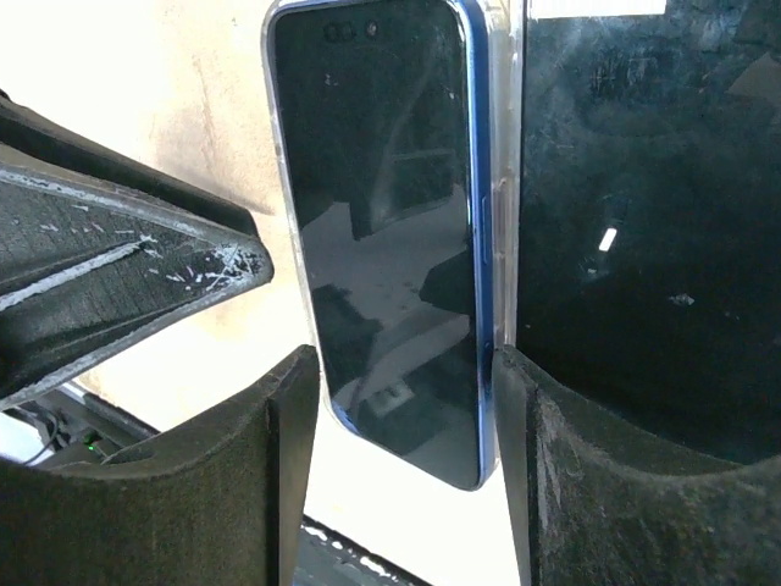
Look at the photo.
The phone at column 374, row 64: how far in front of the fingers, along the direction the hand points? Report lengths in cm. 4.3 cm
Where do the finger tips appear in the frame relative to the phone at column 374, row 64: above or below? below
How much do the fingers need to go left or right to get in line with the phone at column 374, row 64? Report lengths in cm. 0.7 cm left
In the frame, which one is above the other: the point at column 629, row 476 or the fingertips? the fingertips
